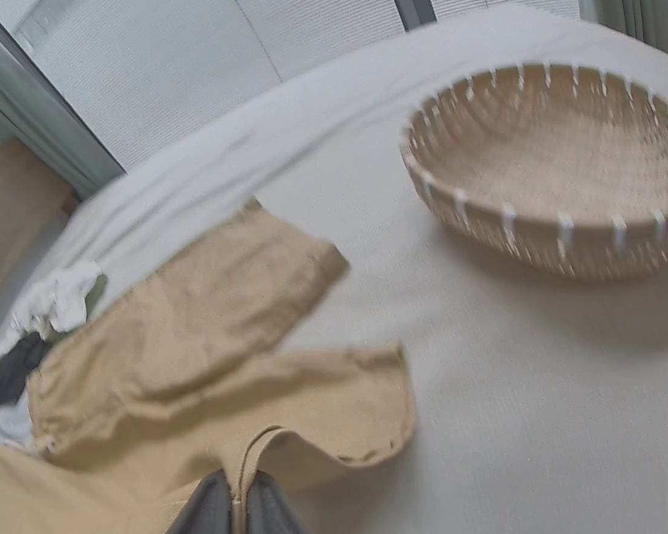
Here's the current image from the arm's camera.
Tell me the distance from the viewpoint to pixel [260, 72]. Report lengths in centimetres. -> about 109.2 centimetres
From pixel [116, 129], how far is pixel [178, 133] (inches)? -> about 11.2 inches
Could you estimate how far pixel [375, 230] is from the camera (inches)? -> about 13.1 inches
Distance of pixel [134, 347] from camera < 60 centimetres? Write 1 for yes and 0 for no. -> 1
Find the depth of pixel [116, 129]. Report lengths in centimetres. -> about 108.3 centimetres
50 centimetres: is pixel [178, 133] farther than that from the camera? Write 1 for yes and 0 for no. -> 1
